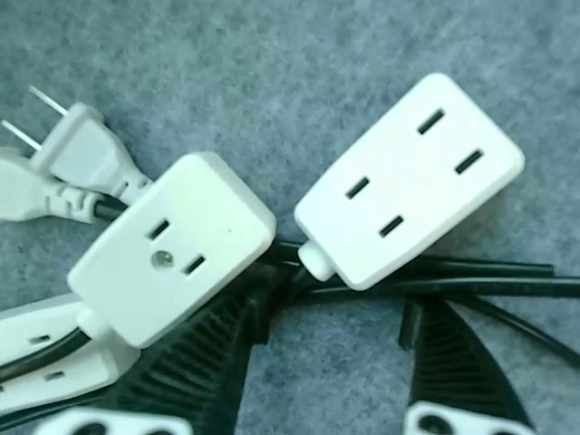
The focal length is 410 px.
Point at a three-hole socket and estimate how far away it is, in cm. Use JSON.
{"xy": [173, 244], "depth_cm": 12.3}
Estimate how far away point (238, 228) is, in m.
0.121
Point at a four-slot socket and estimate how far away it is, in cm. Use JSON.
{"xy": [412, 177], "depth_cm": 11.1}
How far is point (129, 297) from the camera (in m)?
0.129
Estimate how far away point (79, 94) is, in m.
0.169
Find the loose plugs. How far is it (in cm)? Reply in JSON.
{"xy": [77, 149], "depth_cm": 15.8}
